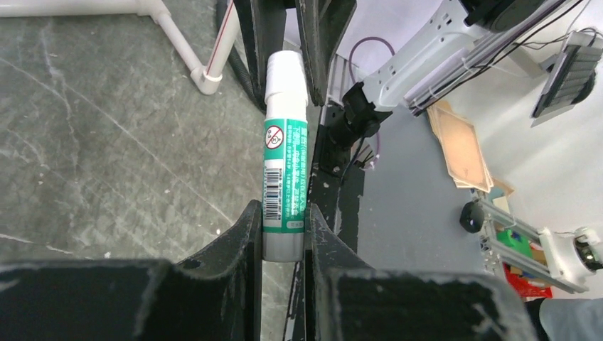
Where along the depth axis is the glue stick at (284, 171), counting from the camera? (in inches)
Answer:
roughly 5.0 inches
Looking at this photo, is the round red prohibition sign at (274, 137) farther from the camera than the point at (55, 221)? True or false?
Answer:
false
Determine whether the barcode at (274, 187) is positioned at a distance of less than 2 inches from the camera. True or false?
Answer:
false
How far back from the lens is the point at (398, 84)? (in inches)
Answer:
roughly 19.9 inches
What's the depth to the point at (495, 156)? (in inches)
Answer:
roughly 51.9 inches
From the camera's point of view, is the point at (169, 163) more than 37 inches away? True or false?
Answer:
false
